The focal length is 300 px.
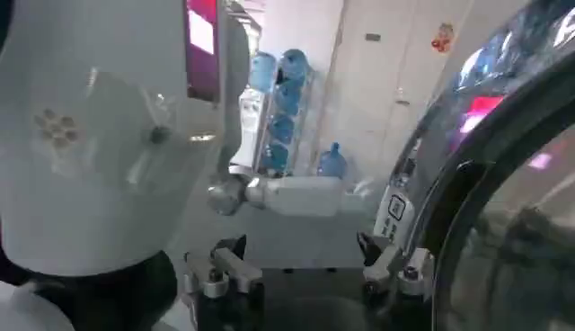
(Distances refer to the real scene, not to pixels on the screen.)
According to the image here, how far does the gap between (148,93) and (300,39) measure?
1662 mm

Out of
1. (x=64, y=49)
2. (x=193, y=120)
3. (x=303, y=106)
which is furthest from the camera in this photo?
(x=303, y=106)

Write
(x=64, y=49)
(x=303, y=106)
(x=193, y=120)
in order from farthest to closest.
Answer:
(x=303, y=106) > (x=193, y=120) > (x=64, y=49)

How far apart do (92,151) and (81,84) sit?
6.4 centimetres

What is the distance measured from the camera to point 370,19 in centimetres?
170.5

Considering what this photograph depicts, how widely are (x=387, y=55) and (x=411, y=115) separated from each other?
1.221 ft

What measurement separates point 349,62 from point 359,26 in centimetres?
20.9

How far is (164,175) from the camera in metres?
0.362

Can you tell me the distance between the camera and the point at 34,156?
286 millimetres

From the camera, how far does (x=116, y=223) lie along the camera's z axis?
13.39 inches

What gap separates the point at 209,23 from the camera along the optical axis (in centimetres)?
37.4

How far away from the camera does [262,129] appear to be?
5.981ft

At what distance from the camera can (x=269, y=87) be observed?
1.790 m

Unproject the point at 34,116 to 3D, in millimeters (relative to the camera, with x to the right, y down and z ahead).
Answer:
(-236, -50, 270)

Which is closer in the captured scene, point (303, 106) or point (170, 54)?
point (170, 54)

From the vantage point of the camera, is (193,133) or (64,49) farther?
(193,133)

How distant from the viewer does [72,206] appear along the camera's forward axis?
31.3cm

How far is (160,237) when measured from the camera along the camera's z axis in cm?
41.0

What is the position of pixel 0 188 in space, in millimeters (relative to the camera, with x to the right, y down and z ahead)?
(-292, 17, 296)

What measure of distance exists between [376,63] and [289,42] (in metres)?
0.537

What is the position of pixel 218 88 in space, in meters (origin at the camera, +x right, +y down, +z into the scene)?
(-0.100, -0.114, 0.409)

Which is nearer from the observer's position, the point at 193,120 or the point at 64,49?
the point at 64,49

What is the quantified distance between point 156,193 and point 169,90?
12.8cm
